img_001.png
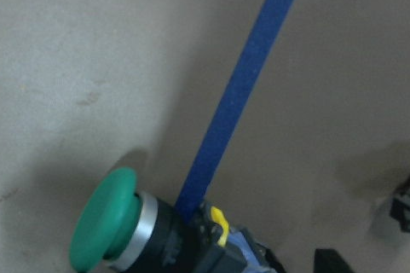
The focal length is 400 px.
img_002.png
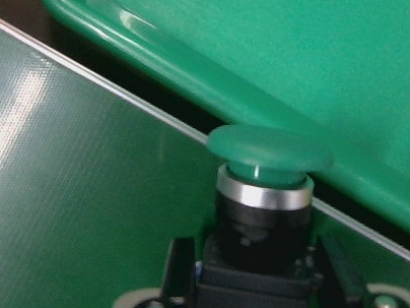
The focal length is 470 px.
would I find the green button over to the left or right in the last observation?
right
